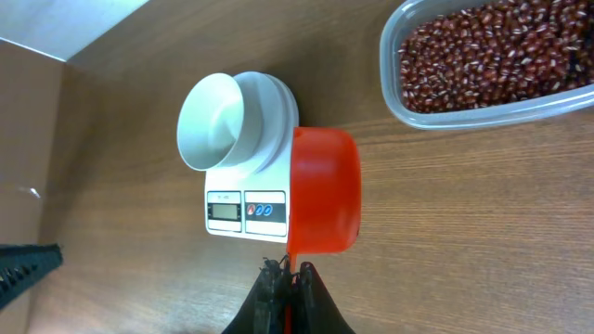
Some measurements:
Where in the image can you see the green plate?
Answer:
I can't see the green plate here.
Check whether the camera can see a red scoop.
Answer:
Yep
